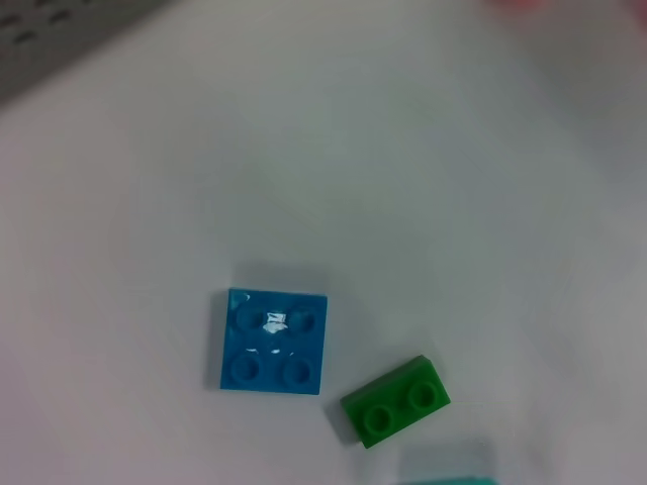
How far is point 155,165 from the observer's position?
195 mm

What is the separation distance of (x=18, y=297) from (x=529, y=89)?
0.18m

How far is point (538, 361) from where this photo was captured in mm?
207

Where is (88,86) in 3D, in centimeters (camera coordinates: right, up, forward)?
(-7.1, 5.0, 19.3)

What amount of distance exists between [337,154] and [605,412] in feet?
0.41

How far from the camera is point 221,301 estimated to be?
0.20m

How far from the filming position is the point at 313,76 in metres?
0.20

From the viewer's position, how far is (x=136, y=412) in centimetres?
19.4

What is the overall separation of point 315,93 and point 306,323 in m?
0.07

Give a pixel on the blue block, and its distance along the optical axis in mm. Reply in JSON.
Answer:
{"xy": [274, 341], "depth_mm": 192}

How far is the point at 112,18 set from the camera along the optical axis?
0.568 ft

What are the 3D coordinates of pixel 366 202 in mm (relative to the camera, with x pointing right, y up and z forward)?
(16, 15, 202)

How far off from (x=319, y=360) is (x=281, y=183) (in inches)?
2.28

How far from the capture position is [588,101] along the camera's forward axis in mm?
210

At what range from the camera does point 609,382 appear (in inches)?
8.24
